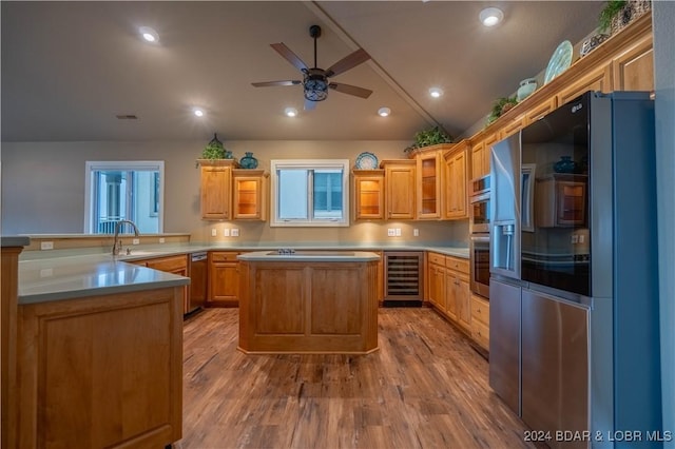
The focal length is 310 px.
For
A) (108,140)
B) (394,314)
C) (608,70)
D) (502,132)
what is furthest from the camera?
(108,140)

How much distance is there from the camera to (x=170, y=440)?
156 cm

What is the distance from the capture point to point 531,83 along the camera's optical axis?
2.68 metres

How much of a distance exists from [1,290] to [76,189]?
553cm

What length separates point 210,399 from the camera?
212 centimetres

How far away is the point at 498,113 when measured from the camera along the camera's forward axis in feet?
10.6

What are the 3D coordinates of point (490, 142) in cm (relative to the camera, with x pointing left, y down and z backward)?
(-167, -89, -334)

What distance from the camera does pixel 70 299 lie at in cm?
132

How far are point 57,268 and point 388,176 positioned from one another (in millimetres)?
4187

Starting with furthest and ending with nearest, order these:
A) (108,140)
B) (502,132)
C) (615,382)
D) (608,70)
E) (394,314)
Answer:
(108,140)
(394,314)
(502,132)
(608,70)
(615,382)

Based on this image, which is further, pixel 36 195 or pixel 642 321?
pixel 36 195

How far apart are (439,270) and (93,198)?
19.6 ft

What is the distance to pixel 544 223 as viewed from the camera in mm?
1589

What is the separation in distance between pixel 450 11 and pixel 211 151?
388 cm

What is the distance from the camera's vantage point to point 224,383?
235 cm

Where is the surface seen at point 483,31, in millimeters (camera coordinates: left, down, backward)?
(-1368, -1812, -2869)

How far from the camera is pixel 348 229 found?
541cm

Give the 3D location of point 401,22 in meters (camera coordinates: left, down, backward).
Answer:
(-0.63, -1.99, -3.02)

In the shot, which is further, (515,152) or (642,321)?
(515,152)

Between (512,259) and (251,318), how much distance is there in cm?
223

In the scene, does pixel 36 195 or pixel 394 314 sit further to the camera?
pixel 36 195

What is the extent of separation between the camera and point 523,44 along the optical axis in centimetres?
288

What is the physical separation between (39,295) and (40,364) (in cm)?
28
